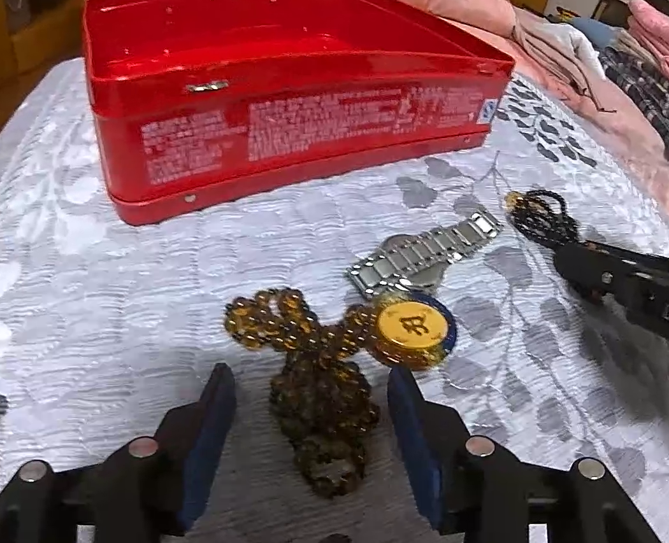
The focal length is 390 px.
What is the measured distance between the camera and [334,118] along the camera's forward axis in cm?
16.9

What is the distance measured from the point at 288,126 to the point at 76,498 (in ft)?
0.500

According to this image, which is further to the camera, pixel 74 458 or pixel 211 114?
pixel 211 114

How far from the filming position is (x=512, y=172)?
0.242 meters

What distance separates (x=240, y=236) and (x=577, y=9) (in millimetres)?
3403

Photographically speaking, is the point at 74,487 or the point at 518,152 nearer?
the point at 74,487

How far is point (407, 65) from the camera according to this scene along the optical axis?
16.5 centimetres

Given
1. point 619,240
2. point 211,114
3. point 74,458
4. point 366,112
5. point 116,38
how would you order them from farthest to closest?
point 116,38, point 619,240, point 366,112, point 211,114, point 74,458

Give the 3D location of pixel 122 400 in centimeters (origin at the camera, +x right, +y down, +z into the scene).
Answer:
(-6.7, 4.2, 10.7)

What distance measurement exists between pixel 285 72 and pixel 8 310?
0.476 ft

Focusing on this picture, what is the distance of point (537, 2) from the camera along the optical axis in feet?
8.055

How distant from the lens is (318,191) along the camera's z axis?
0.621 feet

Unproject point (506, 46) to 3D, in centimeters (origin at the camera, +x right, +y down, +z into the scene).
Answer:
(42.0, -53.4, 75.9)

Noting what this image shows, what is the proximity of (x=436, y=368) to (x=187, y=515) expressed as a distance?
10.1 centimetres

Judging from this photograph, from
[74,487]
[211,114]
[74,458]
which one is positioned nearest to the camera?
[74,487]

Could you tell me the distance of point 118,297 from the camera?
0.430 feet

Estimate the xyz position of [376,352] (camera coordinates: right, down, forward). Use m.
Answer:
(0.015, 0.029, 0.135)

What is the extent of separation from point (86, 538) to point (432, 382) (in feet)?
0.414

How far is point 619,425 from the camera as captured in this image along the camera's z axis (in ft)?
0.432

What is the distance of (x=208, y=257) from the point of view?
0.498ft

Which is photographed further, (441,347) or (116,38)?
(116,38)

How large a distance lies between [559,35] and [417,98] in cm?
109.2

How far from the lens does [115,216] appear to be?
0.511ft
